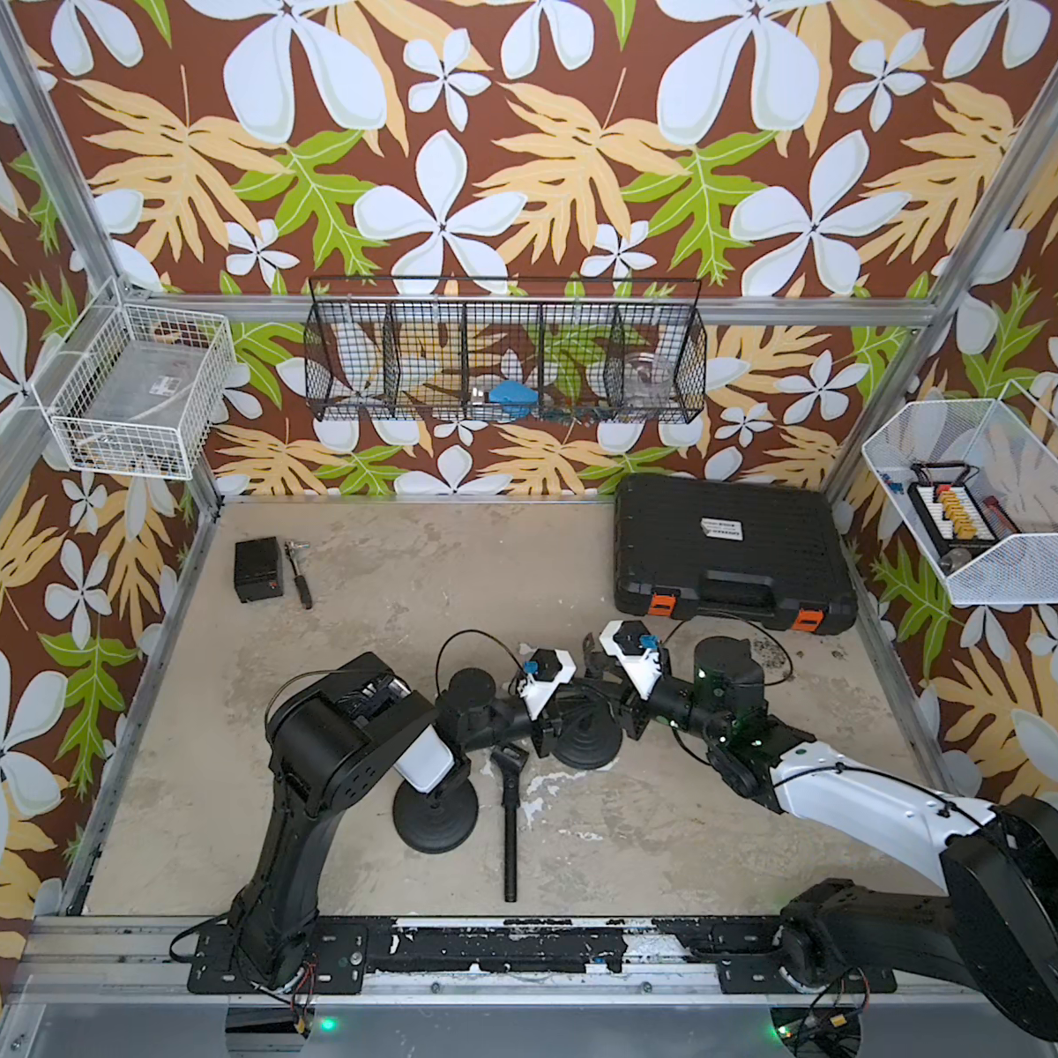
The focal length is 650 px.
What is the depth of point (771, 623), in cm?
102.6
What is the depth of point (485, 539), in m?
1.18
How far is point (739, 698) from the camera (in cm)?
64.7
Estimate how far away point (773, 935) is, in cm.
76.8
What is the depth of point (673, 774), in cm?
89.7
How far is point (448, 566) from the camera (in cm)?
114.0
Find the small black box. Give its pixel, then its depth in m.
(257, 570), 1.077 m
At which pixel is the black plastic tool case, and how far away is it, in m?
(720, 544), 1.076 m
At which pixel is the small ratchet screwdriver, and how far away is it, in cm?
(292, 548), 113.5 cm
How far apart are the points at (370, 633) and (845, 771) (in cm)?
69.7
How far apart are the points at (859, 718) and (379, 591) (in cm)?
77.3
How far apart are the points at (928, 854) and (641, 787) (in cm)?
43.7
